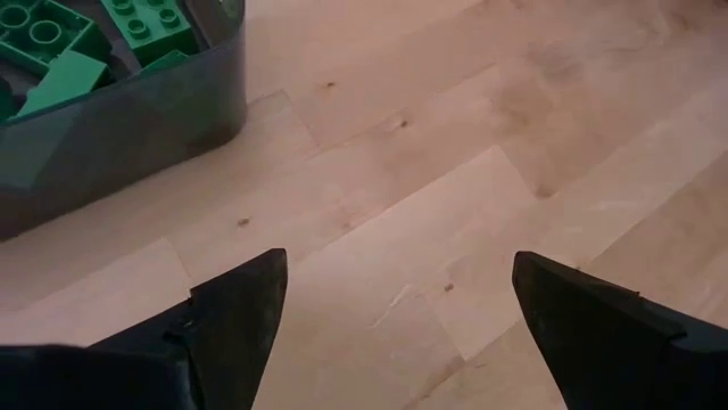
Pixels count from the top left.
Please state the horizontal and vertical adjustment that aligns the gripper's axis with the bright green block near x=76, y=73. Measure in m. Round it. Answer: left by 0.14 / up by 0.06
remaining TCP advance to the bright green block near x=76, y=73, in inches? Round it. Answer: 3
